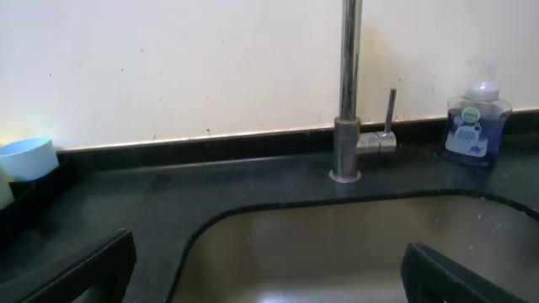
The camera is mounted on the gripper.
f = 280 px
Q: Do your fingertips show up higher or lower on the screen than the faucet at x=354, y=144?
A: lower
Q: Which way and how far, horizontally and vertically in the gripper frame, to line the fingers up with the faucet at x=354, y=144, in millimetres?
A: right: 118; down: 98
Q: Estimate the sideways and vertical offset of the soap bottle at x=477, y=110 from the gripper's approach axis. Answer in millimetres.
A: right: 303; down: 59
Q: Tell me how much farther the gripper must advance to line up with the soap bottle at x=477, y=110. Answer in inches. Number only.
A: 12.7
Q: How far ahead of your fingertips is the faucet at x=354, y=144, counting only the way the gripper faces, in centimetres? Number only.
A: 28.7
